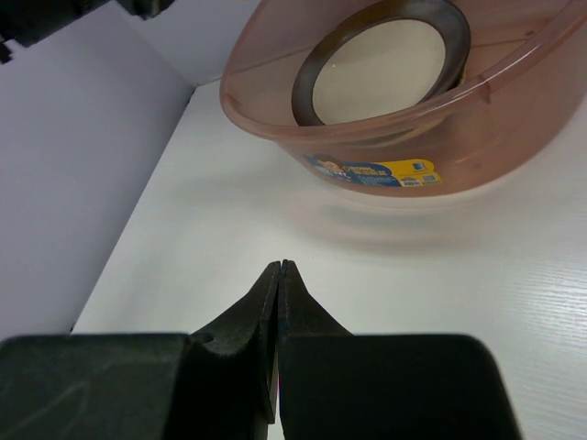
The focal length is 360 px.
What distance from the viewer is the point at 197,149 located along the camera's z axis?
29.32 inches

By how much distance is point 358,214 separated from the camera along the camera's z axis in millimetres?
434

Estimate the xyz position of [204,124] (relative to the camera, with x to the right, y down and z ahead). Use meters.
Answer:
(-0.197, -0.213, 0.783)

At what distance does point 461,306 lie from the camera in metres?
0.320

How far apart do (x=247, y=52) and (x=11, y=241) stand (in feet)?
1.884

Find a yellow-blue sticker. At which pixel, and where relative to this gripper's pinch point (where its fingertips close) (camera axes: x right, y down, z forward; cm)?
[376,170], offset (8.4, -6.9, 20.2)

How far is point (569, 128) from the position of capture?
34.0 centimetres

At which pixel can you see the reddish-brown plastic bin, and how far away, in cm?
(275, 115), 48.1 cm

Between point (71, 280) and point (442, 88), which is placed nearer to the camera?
point (442, 88)

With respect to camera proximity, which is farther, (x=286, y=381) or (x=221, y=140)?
(x=221, y=140)

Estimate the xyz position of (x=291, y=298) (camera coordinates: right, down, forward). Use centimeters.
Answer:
(-0.1, 2.1, 10.2)

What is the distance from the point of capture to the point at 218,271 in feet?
1.738

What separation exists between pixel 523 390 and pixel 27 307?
0.819m

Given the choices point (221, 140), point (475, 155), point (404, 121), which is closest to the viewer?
point (404, 121)

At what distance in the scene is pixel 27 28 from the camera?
0.932ft

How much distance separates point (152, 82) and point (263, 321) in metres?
0.947

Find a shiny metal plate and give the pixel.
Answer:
[385, 64]

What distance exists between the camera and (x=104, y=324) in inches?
25.27

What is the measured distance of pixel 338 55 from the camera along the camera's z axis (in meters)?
0.490

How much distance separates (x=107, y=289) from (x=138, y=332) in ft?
0.573
